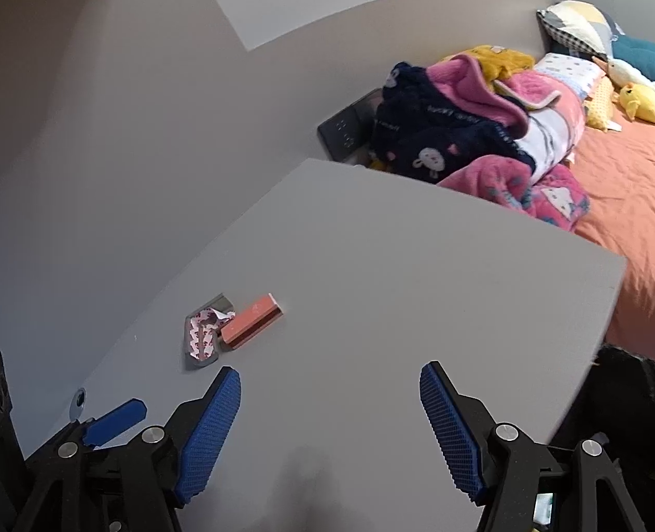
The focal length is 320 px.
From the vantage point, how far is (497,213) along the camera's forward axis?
0.954 feet

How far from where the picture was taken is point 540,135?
486mm

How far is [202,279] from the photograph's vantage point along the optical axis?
43.2cm

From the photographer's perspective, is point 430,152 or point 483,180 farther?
point 430,152

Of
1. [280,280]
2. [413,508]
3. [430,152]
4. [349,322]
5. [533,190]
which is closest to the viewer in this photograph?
[413,508]

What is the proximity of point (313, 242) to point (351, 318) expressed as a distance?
0.418 feet

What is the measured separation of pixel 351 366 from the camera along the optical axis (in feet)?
0.825

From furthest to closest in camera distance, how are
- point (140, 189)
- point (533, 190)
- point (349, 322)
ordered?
point (533, 190) → point (140, 189) → point (349, 322)

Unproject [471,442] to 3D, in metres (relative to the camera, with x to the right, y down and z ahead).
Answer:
(0.039, 0.046, 0.069)

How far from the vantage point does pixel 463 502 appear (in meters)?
0.147

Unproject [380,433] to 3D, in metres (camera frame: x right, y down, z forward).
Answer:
(0.039, 0.120, 0.204)

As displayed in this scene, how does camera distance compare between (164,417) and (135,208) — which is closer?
(164,417)

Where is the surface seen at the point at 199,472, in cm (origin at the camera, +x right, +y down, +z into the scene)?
(-3.6, 5.6, 6.9)

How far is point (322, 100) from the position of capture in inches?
20.17

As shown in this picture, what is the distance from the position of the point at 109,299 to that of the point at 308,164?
0.397 meters

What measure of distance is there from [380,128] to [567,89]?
1.889 feet

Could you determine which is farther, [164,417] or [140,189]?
[140,189]

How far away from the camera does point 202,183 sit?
1.469 ft

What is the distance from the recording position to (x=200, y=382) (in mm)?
306

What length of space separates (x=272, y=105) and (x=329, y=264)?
30.0 centimetres

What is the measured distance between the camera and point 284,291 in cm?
34.4

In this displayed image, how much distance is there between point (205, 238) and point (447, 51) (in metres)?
0.734

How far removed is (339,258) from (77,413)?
49.8 centimetres
